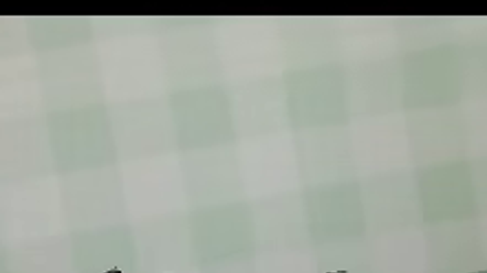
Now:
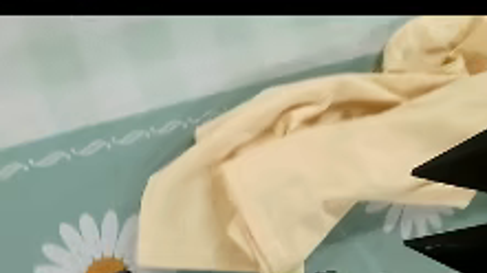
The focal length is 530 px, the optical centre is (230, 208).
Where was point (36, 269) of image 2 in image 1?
out of view
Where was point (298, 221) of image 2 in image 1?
out of view
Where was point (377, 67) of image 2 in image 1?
out of view
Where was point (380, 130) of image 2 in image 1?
out of view
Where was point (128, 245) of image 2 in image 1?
out of view
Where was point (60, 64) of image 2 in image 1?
[229, 245]
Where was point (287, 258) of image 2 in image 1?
out of view
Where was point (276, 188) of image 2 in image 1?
out of view
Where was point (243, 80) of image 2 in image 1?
out of view
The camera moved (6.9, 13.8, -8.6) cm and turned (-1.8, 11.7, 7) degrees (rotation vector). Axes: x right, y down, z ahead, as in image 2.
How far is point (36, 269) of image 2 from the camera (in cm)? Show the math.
Match in image 1: out of view, so can't triangulate
Depth ≈ 43.6 cm
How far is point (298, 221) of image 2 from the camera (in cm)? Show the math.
Match in image 1: out of view, so can't triangulate
Depth ≈ 46.0 cm
